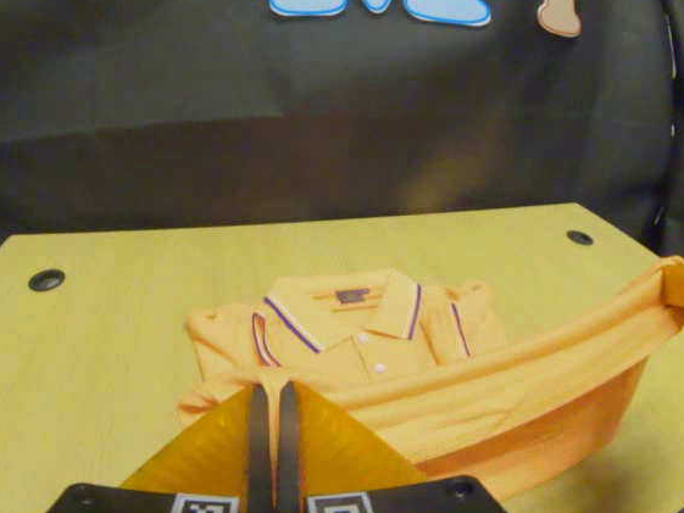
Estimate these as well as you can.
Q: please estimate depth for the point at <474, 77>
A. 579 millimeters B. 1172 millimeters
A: A. 579 millimeters
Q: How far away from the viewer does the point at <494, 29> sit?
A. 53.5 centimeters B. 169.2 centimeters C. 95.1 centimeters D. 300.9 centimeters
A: A. 53.5 centimeters
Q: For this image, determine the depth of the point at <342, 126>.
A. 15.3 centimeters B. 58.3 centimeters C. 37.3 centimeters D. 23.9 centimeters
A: B. 58.3 centimeters
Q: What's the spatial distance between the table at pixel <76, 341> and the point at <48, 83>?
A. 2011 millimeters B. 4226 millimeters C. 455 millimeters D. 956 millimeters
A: C. 455 millimeters
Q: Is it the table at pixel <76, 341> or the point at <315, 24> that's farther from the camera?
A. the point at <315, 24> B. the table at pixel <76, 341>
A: A. the point at <315, 24>
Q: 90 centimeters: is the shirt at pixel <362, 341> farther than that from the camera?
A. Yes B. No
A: B. No
